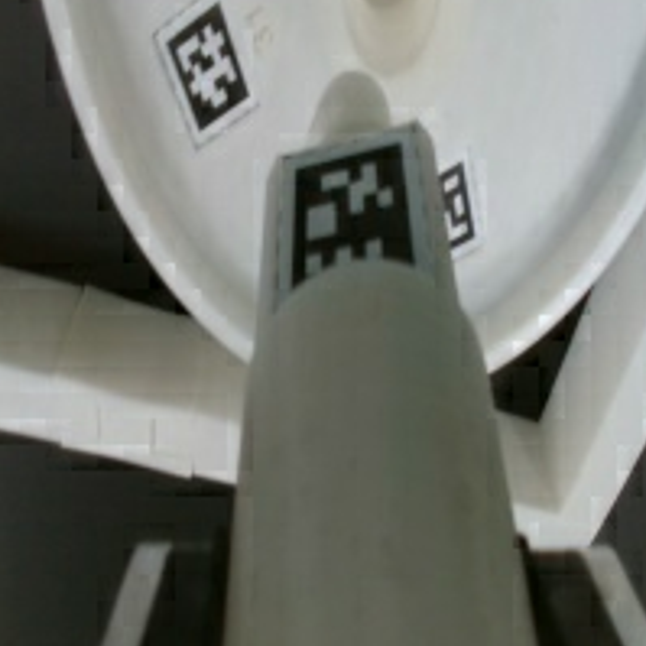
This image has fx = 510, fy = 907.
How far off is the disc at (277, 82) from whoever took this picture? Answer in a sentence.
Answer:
The disc at (277, 82) sits 16.7 cm from the camera.
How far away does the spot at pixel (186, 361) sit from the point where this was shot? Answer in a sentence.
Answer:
Measured from the camera, the spot at pixel (186, 361) is 20.1 cm away.
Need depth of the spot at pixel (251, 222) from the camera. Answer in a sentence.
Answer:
The range from the camera to the spot at pixel (251, 222) is 18.7 cm.
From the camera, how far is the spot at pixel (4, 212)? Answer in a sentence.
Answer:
Along the camera's viewing axis, the spot at pixel (4, 212) is 19.6 cm out.
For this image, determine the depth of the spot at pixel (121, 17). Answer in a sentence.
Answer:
The spot at pixel (121, 17) appears at a camera distance of 16.0 cm.
